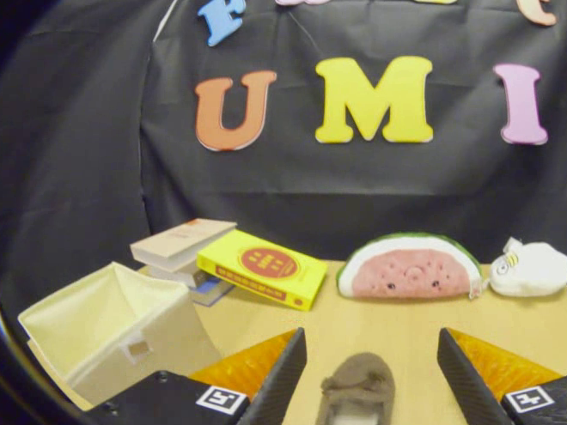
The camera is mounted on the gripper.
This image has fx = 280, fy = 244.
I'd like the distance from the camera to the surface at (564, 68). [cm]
40.9 centimetres

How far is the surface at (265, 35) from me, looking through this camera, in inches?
32.4 inches

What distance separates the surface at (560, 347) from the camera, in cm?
21.3 centimetres

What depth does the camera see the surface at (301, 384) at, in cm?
30.7 centimetres

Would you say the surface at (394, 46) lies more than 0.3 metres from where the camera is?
yes

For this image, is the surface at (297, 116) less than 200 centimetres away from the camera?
yes

